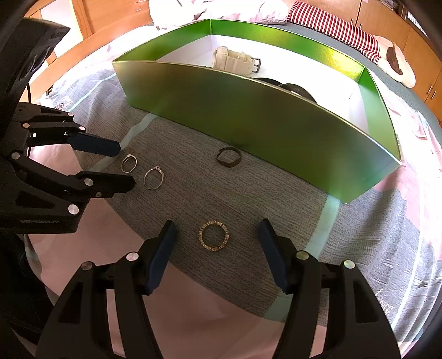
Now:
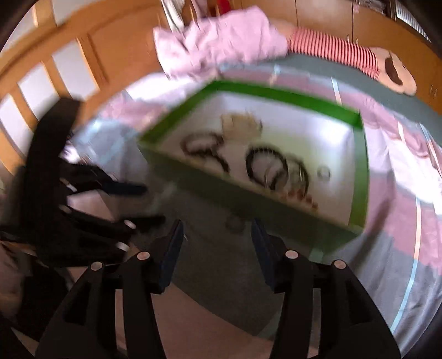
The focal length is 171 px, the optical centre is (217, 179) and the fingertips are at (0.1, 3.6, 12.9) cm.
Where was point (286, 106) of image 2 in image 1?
[287, 52]
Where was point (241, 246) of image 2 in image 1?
[237, 186]
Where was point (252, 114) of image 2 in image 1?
[249, 56]
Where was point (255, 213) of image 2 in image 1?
[256, 142]
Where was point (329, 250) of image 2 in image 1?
[347, 199]
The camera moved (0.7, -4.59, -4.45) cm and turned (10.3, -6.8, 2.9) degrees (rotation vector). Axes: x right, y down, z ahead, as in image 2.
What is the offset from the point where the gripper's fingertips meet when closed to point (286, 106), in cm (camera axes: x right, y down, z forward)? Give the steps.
Same point in image 1: (287, 52)
Lens distortion: too large to triangulate
Estimated depth ≈ 25.8 cm
Right of the camera ≈ 11.9 cm
Down from the camera ≈ -12.7 cm
From the fingertips = (right, down, depth) - fingertips = (11.9, -12.7, 25.8) - (0.1, 3.6, 12.9) = (11.8, -16.3, 12.9) cm
Between the fingers? no
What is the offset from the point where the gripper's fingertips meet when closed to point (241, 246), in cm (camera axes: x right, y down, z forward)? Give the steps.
Same point in image 1: (237, 186)
Lens distortion: too large to triangulate
Estimated depth ≈ 17.7 cm
Right of the camera ≈ 2.5 cm
Down from the camera ≈ 7.4 cm
From the fingertips = (right, down, depth) - fingertips = (2.5, 7.4, 17.7) - (0.1, 3.6, 12.9) = (2.4, 3.8, 4.8) cm
Between the fingers? no
